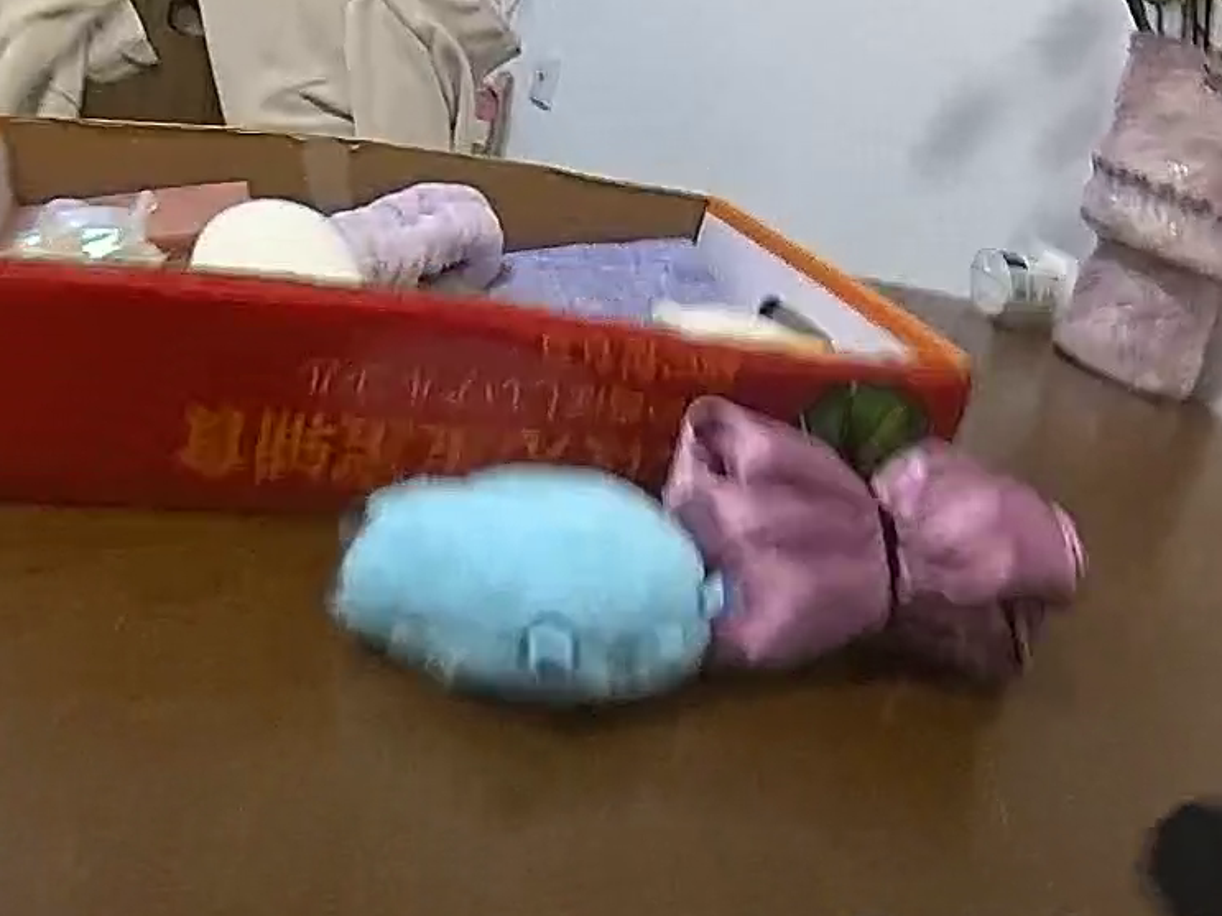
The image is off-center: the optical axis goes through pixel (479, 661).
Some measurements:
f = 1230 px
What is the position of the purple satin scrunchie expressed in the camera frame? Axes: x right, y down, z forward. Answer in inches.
(4.9, -0.8, 11.8)
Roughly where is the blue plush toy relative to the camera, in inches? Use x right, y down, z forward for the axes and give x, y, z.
(0.5, -0.5, 10.5)
